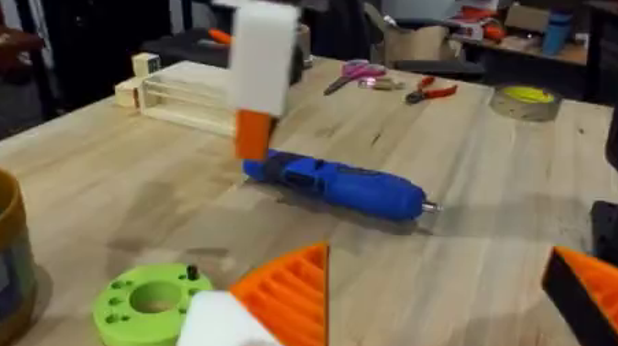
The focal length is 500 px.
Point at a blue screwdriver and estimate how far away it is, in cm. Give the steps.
Position in the image: (380, 193)
Opposite edges: (337, 203), (346, 166)
Size in pixels = √((346 − 337)² + (203 − 166)²) = 38 px
Real size ≈ 4.0 cm
Distance = focal length × real size ÷ size in pixels = 500 × 4.0 ÷ 38 = 52.6 cm
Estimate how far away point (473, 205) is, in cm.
55.8
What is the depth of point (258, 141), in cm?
33.6
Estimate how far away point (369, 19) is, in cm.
165.4
